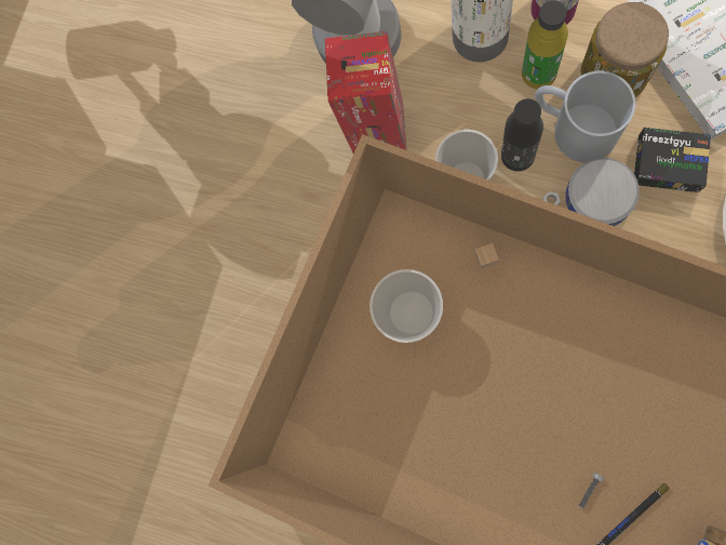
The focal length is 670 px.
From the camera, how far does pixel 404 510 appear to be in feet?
2.677

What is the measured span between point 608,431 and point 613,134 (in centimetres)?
35.3

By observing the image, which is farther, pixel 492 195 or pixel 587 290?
pixel 587 290

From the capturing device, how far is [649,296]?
0.814m

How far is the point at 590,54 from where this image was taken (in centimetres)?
80.9

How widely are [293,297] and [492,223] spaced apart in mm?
276

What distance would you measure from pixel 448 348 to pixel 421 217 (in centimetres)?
17.3

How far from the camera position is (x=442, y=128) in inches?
35.23

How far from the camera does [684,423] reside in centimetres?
78.3

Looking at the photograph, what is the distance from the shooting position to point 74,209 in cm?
95.6

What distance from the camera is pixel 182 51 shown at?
97.3 cm

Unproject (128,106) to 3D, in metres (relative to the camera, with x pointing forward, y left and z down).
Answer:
(0.971, 0.333, -0.236)

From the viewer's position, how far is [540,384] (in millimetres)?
816

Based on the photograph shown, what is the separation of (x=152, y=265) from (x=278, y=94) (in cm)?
29.0

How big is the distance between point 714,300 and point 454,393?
12.61 inches

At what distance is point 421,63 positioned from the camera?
36.03 inches

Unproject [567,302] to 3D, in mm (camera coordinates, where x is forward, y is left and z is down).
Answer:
(828, -256, 37)

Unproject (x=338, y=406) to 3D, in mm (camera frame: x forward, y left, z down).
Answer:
(850, 30, 168)

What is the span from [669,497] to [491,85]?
0.561 meters
